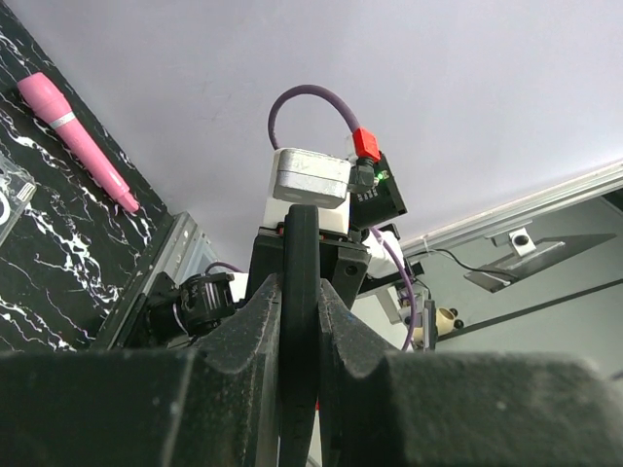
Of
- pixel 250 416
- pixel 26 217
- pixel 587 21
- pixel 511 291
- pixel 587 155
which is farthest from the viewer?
pixel 511 291

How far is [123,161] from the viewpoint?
69.3 cm

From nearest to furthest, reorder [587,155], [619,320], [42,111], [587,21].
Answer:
[42,111]
[587,21]
[587,155]
[619,320]

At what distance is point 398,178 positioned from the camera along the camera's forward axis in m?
0.774

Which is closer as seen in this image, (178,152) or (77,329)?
(77,329)

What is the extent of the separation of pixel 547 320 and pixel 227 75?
2948mm

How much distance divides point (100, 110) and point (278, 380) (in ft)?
2.360

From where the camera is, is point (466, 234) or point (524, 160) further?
point (466, 234)

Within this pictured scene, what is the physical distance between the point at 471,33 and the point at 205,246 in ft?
2.138

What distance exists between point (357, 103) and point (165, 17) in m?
0.341

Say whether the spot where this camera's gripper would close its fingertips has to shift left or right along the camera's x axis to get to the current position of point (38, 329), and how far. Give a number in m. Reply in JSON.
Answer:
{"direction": "left", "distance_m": 0.301}

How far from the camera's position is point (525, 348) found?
8.721ft

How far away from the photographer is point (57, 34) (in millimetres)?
606

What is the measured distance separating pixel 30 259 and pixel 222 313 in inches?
9.58

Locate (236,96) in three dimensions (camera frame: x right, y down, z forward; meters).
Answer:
(-0.120, -0.245, 0.666)

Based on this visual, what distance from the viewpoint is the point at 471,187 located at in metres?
0.791

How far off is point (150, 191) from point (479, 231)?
687 millimetres

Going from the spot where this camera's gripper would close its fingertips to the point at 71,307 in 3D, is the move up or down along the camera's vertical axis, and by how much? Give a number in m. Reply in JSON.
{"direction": "down", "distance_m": 0.072}

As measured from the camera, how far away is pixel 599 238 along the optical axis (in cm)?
69.6

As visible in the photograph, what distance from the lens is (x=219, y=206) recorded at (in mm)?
817

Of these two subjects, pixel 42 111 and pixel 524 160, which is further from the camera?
pixel 524 160

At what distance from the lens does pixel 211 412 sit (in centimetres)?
4.3

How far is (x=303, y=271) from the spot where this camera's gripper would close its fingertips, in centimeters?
2.7

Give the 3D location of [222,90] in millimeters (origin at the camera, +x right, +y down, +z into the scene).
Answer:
(-142, -253, 659)

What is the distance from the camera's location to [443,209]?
827 mm

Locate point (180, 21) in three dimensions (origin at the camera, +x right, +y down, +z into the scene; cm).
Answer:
(-19.5, -33.9, 59.5)

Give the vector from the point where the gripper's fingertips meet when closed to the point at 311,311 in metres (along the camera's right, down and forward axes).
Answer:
(0.004, 0.004, -0.036)
